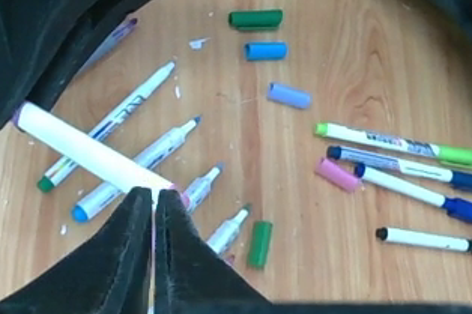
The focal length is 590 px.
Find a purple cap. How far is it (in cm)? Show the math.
Location: (328, 169)
Edges: (318, 163), (359, 187)
Size in pixels = √((359 - 318)² + (187 - 163)²) = 48 px
Real size ≈ 3.5 cm
Distance from the camera = focal length × real size / size in pixels = 590 × 3.5 / 48 = 43.0 cm
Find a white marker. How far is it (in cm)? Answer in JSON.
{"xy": [118, 120], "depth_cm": 39.5}
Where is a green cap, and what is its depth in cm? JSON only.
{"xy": [451, 155], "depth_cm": 44.8}
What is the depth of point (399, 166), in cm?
43.5
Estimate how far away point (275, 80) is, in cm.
44.3
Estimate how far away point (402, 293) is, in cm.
41.6
